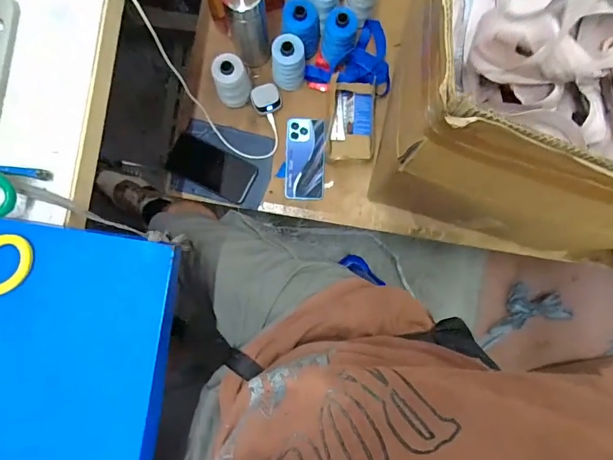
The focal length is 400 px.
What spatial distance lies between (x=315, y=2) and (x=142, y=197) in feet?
1.985

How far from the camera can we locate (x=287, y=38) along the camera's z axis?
723 millimetres

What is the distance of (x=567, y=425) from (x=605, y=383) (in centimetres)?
6.6

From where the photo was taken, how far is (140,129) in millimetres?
1113

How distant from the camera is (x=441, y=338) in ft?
1.679

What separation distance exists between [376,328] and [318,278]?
0.105m

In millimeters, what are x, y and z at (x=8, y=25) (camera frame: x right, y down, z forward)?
(-305, -209, 412)

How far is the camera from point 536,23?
1.307 ft

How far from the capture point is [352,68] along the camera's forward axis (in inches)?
31.70

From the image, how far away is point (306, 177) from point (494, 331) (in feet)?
2.726

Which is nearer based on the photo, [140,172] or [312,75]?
[312,75]

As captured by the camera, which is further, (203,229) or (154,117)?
(154,117)

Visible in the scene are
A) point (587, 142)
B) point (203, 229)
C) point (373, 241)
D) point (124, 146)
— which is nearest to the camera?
point (587, 142)

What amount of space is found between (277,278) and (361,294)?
0.119 m

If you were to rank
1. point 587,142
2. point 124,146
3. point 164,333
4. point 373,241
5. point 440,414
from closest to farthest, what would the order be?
point 440,414 → point 164,333 → point 587,142 → point 124,146 → point 373,241

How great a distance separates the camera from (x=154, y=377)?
0.398 m

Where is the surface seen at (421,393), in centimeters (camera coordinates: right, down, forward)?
(7.3, 10.3, 25.5)

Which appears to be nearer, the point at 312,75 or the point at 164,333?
the point at 164,333

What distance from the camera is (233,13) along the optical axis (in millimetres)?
680

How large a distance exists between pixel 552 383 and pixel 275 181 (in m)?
0.662

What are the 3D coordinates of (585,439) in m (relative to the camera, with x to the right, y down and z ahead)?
(0.126, 0.094, 0.181)

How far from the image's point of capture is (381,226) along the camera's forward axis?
0.838 metres

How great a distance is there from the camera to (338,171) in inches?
32.85
